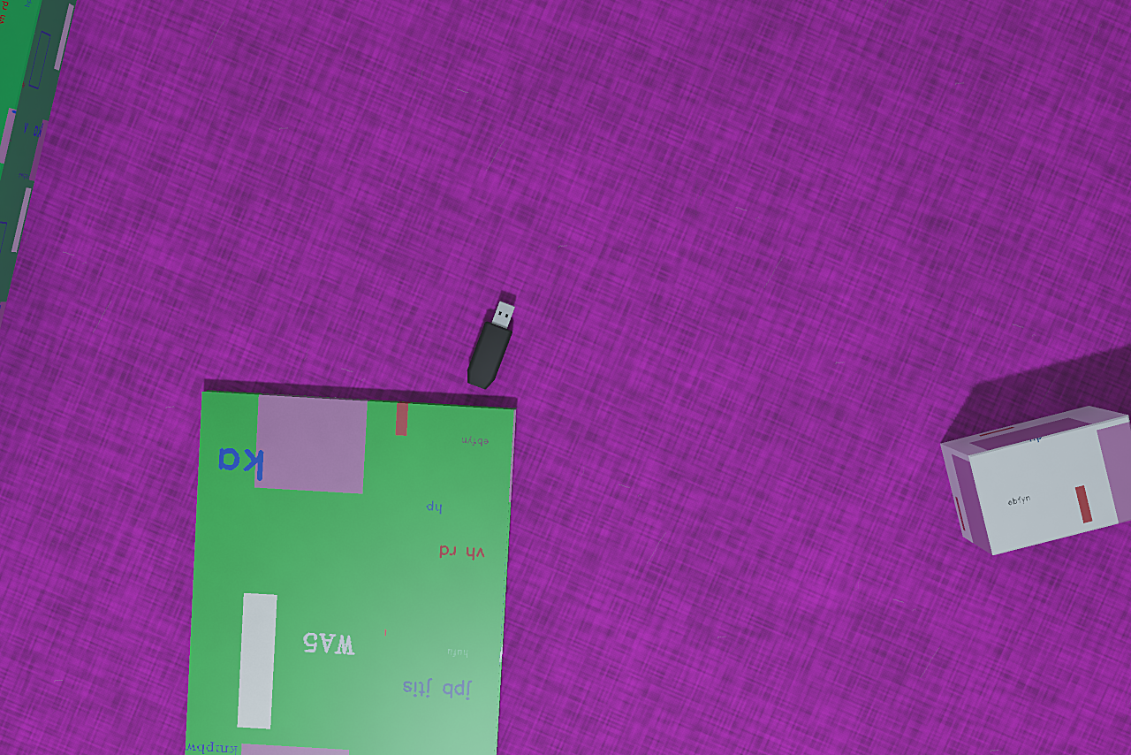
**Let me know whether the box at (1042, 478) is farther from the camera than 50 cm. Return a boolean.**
true

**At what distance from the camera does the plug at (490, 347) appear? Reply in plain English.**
In camera coordinates, the plug at (490, 347) has a depth of 82.8 cm.

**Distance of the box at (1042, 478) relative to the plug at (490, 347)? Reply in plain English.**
A string stretched from the plug at (490, 347) to the box at (1042, 478) would measure 27.2 cm.

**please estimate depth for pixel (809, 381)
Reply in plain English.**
The distance from the camera to pixel (809, 381) comes out to 84.2 cm.

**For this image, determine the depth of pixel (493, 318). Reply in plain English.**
Pixel (493, 318) is at a depth of 83.0 cm.

